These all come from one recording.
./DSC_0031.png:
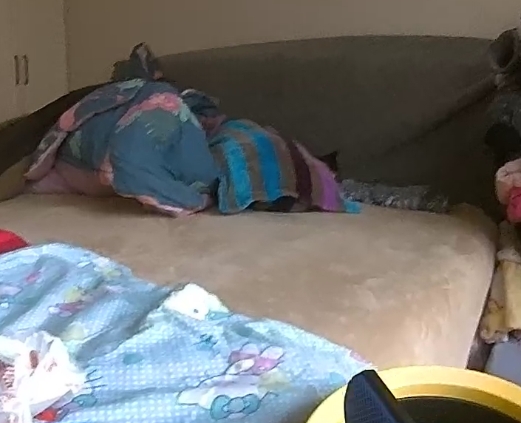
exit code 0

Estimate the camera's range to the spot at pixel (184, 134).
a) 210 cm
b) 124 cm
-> b)
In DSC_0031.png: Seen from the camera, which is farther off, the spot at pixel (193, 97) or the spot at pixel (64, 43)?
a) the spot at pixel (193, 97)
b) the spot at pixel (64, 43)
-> b)
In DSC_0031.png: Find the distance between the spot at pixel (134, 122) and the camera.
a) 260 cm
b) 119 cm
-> b)
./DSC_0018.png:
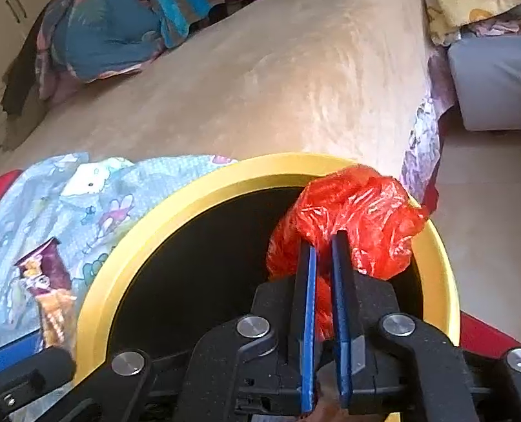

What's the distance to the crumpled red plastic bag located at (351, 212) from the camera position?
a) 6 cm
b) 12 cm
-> b)
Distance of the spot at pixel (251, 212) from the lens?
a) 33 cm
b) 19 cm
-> a)
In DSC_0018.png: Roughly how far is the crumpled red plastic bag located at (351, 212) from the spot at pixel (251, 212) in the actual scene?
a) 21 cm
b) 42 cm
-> a)
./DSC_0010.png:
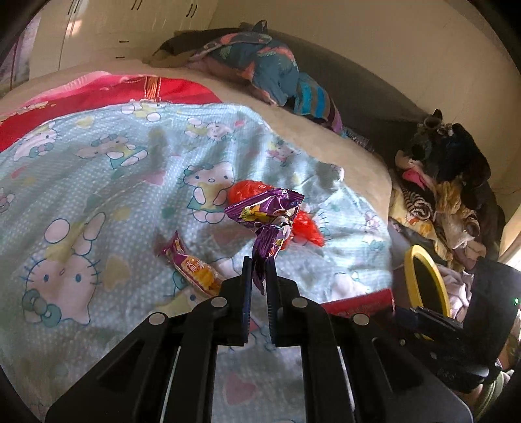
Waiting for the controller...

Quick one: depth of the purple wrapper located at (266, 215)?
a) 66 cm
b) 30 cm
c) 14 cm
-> c)
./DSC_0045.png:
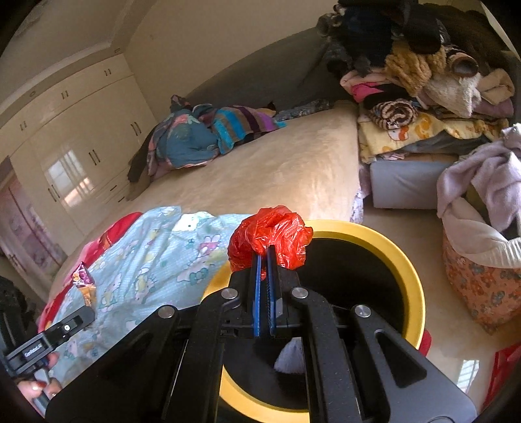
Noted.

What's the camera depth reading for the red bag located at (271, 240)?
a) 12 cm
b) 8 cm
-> a)
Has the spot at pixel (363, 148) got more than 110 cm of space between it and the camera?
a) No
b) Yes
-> a)
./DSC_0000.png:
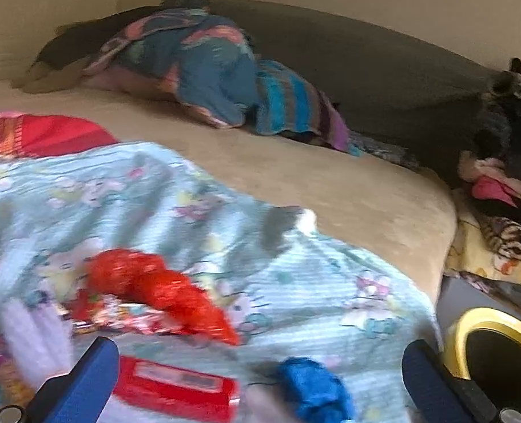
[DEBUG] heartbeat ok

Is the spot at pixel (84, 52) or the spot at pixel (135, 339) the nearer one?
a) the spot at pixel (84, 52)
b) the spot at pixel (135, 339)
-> b)
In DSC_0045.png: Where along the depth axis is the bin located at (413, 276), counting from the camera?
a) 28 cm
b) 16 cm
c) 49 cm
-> b)
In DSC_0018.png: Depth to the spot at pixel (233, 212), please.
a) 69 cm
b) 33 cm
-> b)
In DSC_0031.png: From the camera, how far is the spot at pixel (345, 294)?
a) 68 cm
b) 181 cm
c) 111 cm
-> a)
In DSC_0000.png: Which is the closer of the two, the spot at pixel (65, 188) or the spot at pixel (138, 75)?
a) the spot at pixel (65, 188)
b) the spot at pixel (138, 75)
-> a)
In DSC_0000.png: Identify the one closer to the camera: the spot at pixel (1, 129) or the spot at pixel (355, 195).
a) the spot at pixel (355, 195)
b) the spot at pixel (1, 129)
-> b)
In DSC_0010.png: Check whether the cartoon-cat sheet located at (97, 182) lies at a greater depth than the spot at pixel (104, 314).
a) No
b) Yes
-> b)
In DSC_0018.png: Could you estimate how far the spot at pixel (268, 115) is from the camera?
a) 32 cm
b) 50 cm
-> b)
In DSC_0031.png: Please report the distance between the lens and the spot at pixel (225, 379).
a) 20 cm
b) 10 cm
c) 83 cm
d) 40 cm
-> d)
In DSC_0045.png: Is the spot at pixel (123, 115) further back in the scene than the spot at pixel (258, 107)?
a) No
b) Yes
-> b)
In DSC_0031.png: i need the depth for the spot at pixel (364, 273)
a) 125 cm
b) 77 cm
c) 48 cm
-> b)
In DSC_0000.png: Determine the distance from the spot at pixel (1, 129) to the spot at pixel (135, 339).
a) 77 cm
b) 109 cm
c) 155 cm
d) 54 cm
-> d)
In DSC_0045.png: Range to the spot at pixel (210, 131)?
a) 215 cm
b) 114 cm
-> b)
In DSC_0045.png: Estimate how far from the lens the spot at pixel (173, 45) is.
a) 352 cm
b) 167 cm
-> b)
